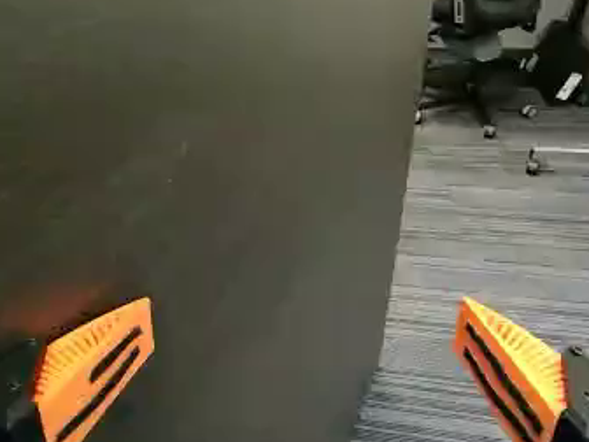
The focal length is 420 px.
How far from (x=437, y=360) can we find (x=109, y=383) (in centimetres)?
113.2

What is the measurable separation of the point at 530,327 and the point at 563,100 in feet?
5.800

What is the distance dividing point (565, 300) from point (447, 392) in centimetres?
52.0

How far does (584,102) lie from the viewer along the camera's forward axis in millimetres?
2358

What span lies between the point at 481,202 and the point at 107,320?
1737 mm

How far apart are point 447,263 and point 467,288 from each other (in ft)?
0.384

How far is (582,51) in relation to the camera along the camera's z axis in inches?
93.27

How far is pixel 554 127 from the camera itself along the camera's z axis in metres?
2.163

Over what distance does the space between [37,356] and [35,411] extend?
0.022 m

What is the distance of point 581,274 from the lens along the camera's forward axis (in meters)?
1.369

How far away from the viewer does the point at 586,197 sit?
5.525ft

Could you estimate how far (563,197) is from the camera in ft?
5.549

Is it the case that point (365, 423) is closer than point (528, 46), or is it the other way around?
point (365, 423)

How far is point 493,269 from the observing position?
140.6 centimetres

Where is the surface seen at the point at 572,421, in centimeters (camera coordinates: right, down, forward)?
(7.5, 5.4, 11.4)

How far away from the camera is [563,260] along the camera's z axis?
4.668 feet

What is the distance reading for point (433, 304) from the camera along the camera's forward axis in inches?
51.21

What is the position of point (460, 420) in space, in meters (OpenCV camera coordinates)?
(0.401, 0.483, 1.023)

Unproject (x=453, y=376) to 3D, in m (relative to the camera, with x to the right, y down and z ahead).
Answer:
(0.418, 0.410, 1.114)
